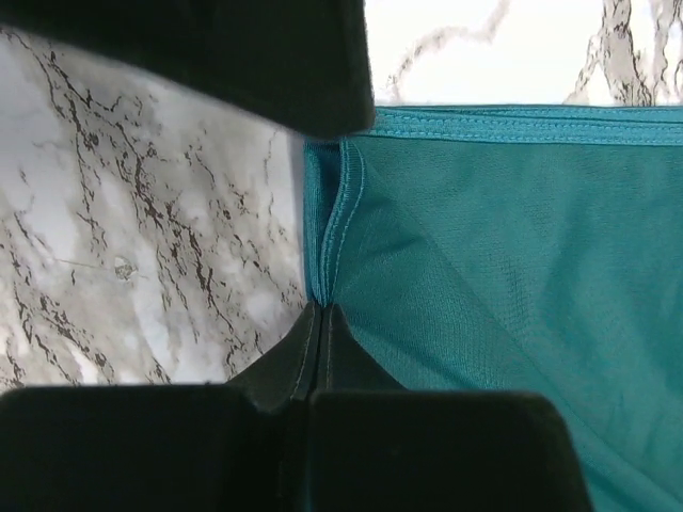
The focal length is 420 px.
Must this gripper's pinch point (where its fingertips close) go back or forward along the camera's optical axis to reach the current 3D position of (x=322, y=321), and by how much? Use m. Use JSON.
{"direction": "back", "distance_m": 0.028}

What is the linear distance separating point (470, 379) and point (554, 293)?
0.162ft

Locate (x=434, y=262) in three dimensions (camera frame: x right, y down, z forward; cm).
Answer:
(3.4, 0.1, 15.8)

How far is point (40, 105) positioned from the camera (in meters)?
0.121

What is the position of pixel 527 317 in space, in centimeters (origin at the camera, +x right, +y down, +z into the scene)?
(7.5, 2.3, 17.1)

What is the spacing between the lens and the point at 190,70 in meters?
0.064

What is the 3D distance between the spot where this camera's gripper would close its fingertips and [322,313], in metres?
0.019

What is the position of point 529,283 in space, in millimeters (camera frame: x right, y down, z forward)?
(74, 9, 167)

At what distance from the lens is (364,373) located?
0.274 feet

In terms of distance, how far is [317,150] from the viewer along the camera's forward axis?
0.138 meters

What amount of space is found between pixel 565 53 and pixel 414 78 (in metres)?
0.058

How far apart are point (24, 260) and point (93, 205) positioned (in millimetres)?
28

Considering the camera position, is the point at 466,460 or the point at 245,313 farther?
the point at 245,313

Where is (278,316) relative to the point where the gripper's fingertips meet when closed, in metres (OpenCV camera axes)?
(-0.018, 0.001, 0.002)

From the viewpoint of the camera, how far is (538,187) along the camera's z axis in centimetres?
15.8

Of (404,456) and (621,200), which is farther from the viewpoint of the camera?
(621,200)

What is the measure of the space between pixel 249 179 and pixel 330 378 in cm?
8.1

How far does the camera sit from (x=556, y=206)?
16.2 centimetres

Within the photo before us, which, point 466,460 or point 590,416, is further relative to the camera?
point 590,416

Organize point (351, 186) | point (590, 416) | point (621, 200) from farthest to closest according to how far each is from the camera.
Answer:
point (590, 416)
point (621, 200)
point (351, 186)

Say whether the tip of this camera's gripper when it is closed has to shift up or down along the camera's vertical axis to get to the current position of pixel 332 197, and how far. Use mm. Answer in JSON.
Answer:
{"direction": "up", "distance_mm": 40}

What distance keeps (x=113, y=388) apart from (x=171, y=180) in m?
0.111

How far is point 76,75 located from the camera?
0.397 feet

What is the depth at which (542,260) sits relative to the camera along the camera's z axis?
0.166 meters

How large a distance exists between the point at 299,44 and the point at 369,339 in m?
0.117

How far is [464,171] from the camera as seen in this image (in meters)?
0.152

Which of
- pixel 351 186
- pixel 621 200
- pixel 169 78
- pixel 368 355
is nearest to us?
pixel 169 78
